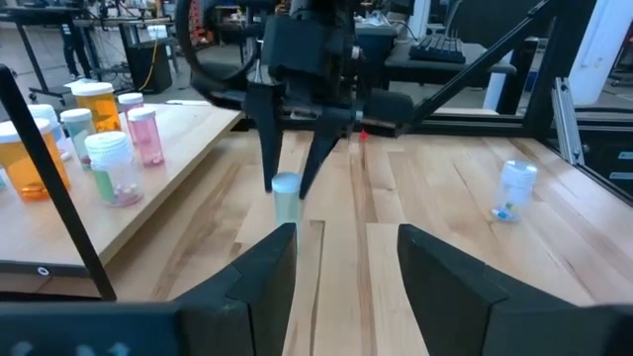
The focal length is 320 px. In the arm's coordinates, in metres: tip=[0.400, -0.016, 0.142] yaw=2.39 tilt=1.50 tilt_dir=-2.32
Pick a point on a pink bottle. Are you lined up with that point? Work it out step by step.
Pink bottle: pixel (141, 115)
Spot straight below the gripper: below the picture
Gap right in the picture ≈ -0.199 m
Gap up in the picture ≈ 0.244 m
Picture right, in the arm's axes = (cos(yaw), sin(yaw)) = (cos(2.39), sin(2.39)) = (-0.731, 0.683)
Picture up, in the arm's axes = (-sin(yaw), cos(yaw)) = (-0.683, -0.731)
Move = gap right × picture right + gap up × picture up = -0.199 × (-0.731, 0.683) + 0.244 × (-0.683, -0.731) = (-0.021, -0.314) m
New position = tip + move = (0.400, -0.016) + (-0.021, -0.314) = (0.379, -0.330) m
Length of the move = √((-0.021)² + (-0.314)²) = 0.315 m
Lined up (within 0.02 m)? 0.315 ≥ 0.02, so no
